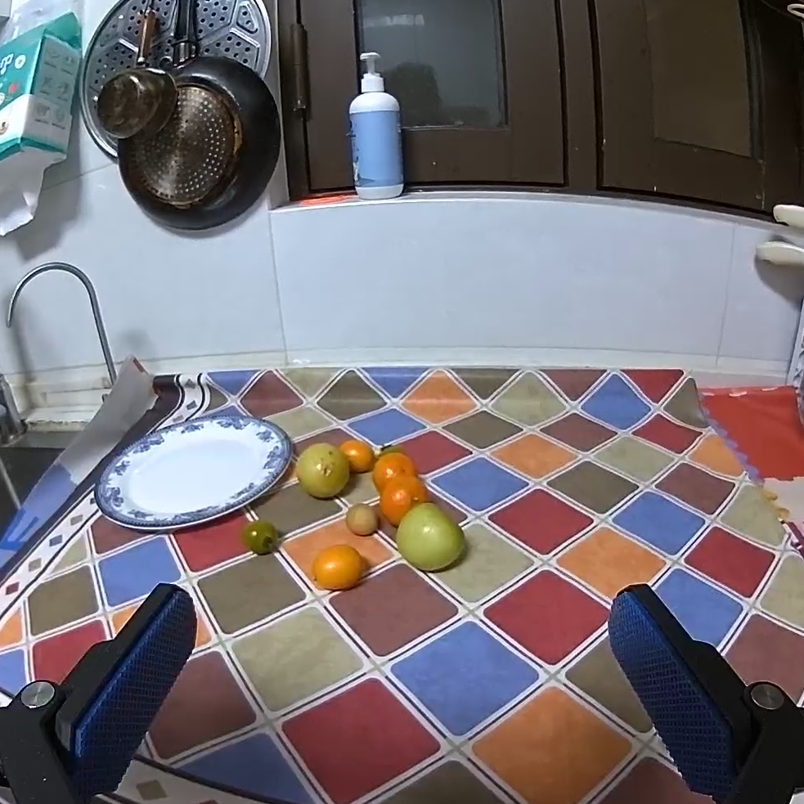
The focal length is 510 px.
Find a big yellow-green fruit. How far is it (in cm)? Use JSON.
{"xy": [324, 469], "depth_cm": 44.0}
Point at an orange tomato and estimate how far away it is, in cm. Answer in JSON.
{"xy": [338, 566], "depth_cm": 35.3}
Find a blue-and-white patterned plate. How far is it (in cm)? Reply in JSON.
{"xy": [188, 473], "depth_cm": 50.7}
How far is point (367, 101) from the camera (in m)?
0.496
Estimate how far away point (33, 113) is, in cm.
41.1
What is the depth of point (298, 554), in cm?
39.7
